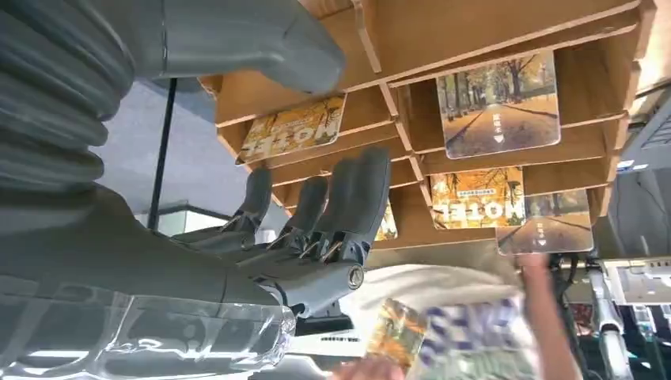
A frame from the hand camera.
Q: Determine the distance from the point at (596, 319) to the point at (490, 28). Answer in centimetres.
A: 210.1
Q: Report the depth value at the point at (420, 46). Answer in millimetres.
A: 155
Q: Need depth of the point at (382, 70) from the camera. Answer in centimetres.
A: 16.0
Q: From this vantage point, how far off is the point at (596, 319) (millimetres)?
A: 1691
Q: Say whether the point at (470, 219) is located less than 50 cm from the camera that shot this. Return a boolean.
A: True
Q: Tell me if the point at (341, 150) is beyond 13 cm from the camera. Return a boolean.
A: True
